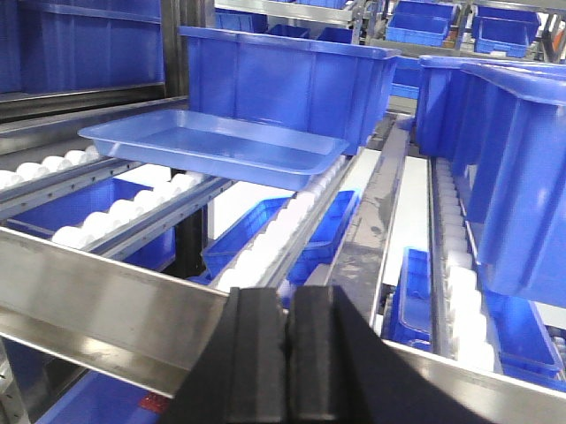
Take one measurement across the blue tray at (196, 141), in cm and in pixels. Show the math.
Real size ≈ 30.9 cm
Opposite edges: (102, 124), (329, 166)
Apparent size = √((329 − 102)² + (166 − 124)²) = 231 px
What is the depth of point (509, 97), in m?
0.365
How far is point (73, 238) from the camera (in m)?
0.362
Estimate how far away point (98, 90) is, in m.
0.750
